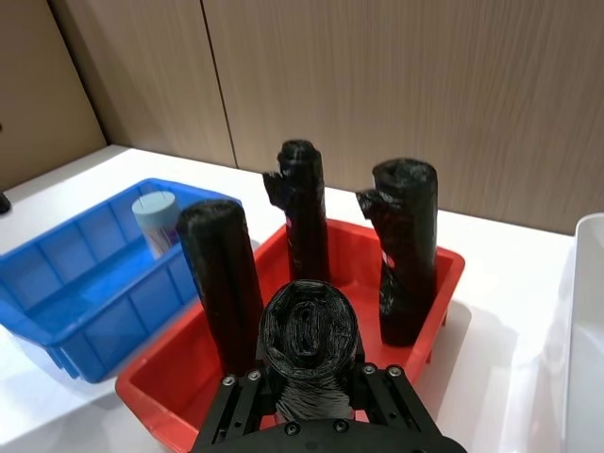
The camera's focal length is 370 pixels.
What's the camera's distance to point <149, 112>?
a. 0.352 m b. 0.728 m
b.
What's the camera's distance to the black roll at <307, 344>?
a. 0.139 m b. 0.070 m
a.
What's the camera's distance to point <269, 266>?
a. 0.367 m b. 0.187 m c. 0.049 m d. 0.095 m
a.
What's the camera's distance to the blue box at <66, 284>?
a. 0.441 m b. 0.206 m
a.
What's the camera's distance to point <62, 259>?
a. 0.630 m b. 0.432 m
b.
What's the camera's distance to point <254, 331>?
a. 0.932 m b. 0.513 m c. 0.283 m
c.
Point <172, 310>: less than 0.22 m from camera?
a. No b. Yes
a.
